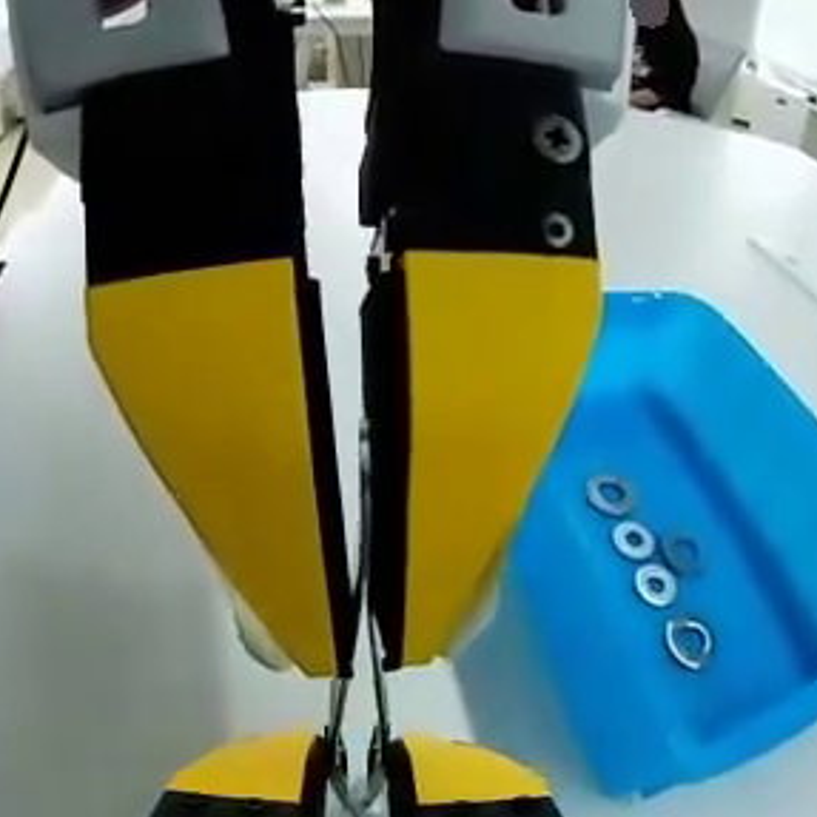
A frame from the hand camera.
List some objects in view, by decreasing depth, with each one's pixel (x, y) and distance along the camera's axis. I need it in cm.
1. metal washer: [613, 496]; 21.0 cm
2. metal washer: [636, 542]; 19.6 cm
3. metal washer: [681, 550]; 19.3 cm
4. metal washer: [656, 584]; 18.3 cm

